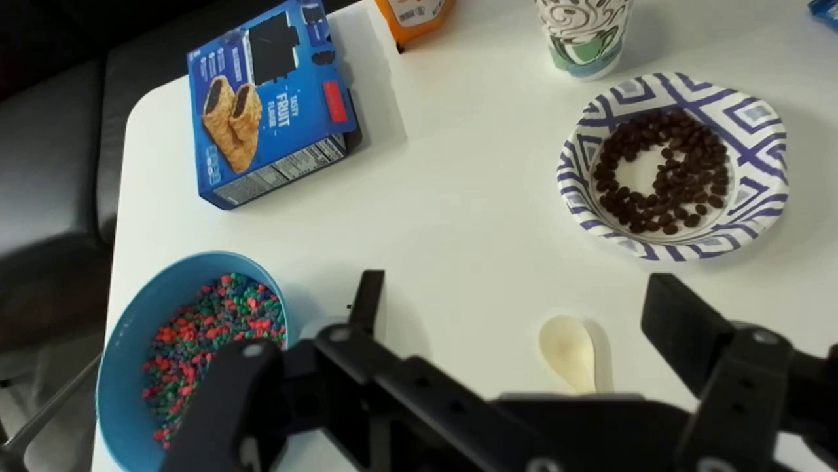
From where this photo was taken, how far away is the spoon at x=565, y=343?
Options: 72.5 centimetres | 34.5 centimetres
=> 34.5 centimetres
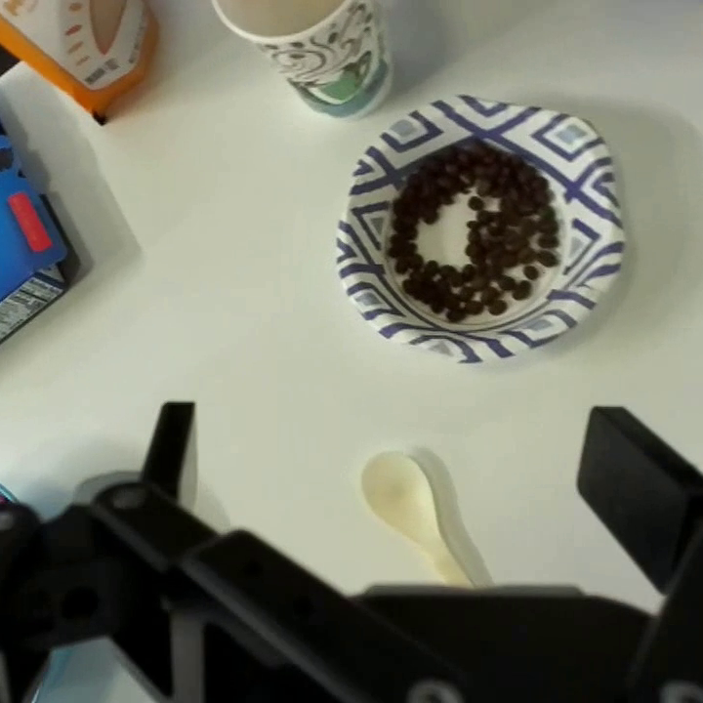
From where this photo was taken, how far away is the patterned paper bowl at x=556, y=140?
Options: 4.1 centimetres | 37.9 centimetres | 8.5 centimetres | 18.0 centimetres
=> 37.9 centimetres
